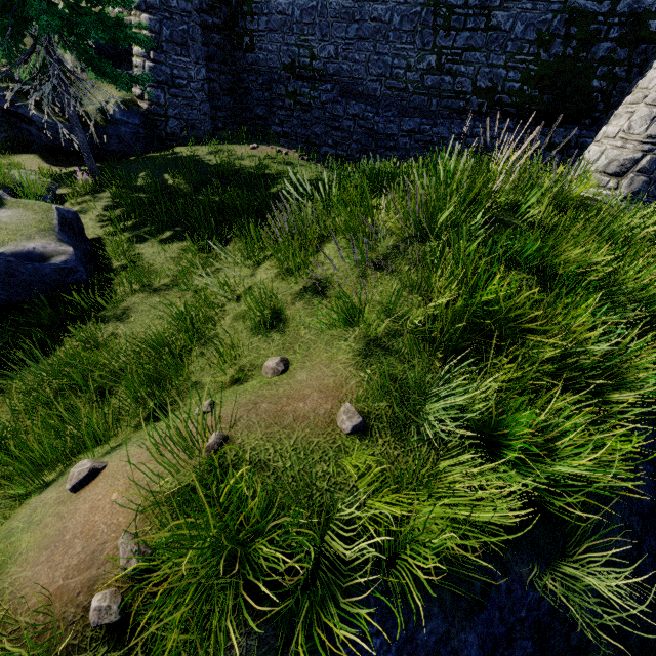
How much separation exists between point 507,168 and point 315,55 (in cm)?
1617

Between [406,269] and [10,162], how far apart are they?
18.4m

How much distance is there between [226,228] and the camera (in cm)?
830

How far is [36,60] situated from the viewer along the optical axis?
375 inches

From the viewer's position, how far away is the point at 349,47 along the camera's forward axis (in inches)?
612

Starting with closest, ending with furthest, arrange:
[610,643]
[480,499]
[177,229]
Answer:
[480,499] → [610,643] → [177,229]

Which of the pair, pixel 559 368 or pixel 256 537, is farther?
pixel 559 368

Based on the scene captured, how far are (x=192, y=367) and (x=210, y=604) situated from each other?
330 centimetres

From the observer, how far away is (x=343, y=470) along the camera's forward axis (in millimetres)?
2734

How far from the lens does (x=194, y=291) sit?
6.14 m

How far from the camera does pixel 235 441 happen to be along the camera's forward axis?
289cm

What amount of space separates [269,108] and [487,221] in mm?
18452

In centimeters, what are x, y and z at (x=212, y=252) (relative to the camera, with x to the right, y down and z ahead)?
(-280, -183, 797)

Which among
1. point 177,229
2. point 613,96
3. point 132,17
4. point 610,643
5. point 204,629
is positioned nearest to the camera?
point 204,629

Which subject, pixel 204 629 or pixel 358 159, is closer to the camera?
pixel 204 629

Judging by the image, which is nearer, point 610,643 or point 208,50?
point 610,643

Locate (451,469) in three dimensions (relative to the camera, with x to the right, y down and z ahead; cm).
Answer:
(109, 125, 289)

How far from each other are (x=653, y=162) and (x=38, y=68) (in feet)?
62.0

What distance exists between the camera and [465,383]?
11.3ft

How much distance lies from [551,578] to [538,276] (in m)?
3.34

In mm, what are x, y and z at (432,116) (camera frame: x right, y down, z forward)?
(4902, -9972, 15453)

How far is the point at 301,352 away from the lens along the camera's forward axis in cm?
418

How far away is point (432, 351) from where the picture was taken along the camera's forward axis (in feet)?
12.0
